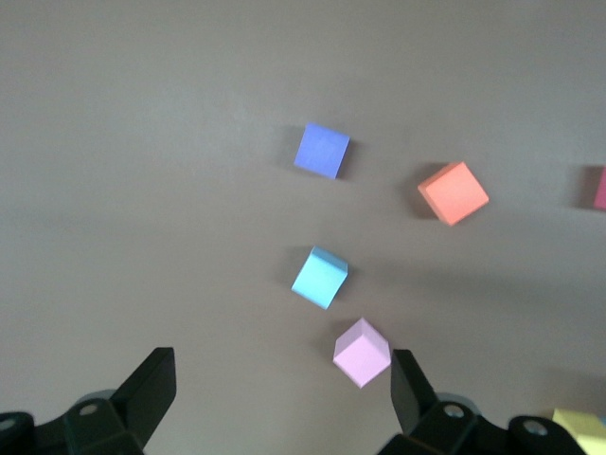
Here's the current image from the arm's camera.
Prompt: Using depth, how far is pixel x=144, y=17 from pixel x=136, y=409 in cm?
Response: About 61 centimetres.

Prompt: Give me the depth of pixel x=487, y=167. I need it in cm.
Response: About 53 centimetres.

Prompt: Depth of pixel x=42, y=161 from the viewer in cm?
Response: About 61 centimetres.

